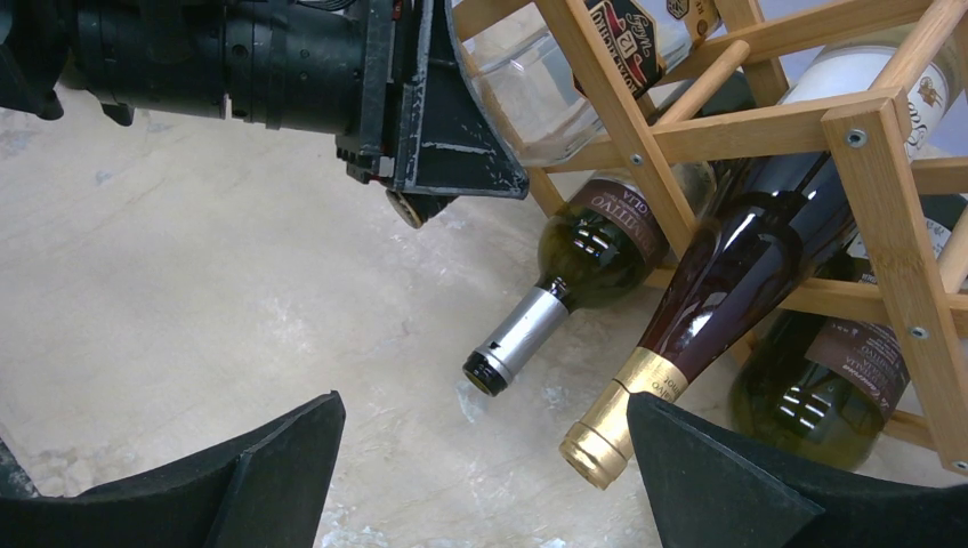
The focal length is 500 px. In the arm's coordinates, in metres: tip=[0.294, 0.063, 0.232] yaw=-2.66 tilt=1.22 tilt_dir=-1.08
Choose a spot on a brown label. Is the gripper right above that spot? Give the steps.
Brown label: pixel (606, 196)
Spot straight below the gripper: (495, 480)
Gap right in the picture ≈ 0.072 m
Gap up in the picture ≈ 0.152 m
Picture right, in the arm's axes = (cos(yaw), sin(yaw)) = (cos(-2.66), sin(-2.66)) = (-0.886, -0.463)
Picture up, in the arm's axes = (-sin(yaw), cos(yaw)) = (0.463, -0.886)
Move = gap right · picture right + gap up · picture up = 0.072 · (-0.886, -0.463) + 0.152 · (0.463, -0.886) = (0.007, -0.168) m
Target = tip + move = (0.294, 0.063) + (0.007, -0.168) = (0.301, -0.105) m
Distance to move = √(0.007² + (-0.168)²) = 0.168 m
Lined up (within 0.02 m)? 0.168 ≥ 0.02, so no
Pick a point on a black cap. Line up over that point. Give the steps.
Black cap: pixel (482, 373)
Spot straight below the gripper: (495, 480)
Gap right in the picture ≈ -0.006 m
Gap up in the picture ≈ 0.049 m
Picture right, in the arm's axes = (cos(yaw), sin(yaw)) = (cos(-2.66), sin(-2.66)) = (-0.886, -0.463)
Picture up, in the arm's axes = (-sin(yaw), cos(yaw)) = (0.463, -0.886)
Move = gap right · picture right + gap up · picture up = -0.006 · (-0.886, -0.463) + 0.049 · (0.463, -0.886) = (0.028, -0.041) m
Target = tip + move = (0.294, 0.063) + (0.028, -0.041) = (0.322, 0.022) m
Distance to move = √(0.028² + (-0.041)²) = 0.050 m
Lined up to begin with (within 0.02 m)? 0.050 ≥ 0.02, so no
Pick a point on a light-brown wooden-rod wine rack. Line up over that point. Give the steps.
Light-brown wooden-rod wine rack: pixel (855, 125)
Spot straight below the gripper: (495, 480)
Gap right in the picture ≈ 0.135 m
Gap up in the picture ≈ 0.094 m
Picture right, in the arm's axes = (cos(yaw), sin(yaw)) = (cos(-2.66), sin(-2.66)) = (-0.886, -0.463)
Picture up, in the arm's axes = (-sin(yaw), cos(yaw)) = (0.463, -0.886)
Move = gap right · picture right + gap up · picture up = 0.135 · (-0.886, -0.463) + 0.094 · (0.463, -0.886) = (-0.076, -0.146) m
Target = tip + move = (0.294, 0.063) + (-0.076, -0.146) = (0.218, -0.083) m
Distance to move = √((-0.076)² + (-0.146)²) = 0.165 m
Lined up to begin with (within 0.02 m)? 0.165 ≥ 0.02, so no
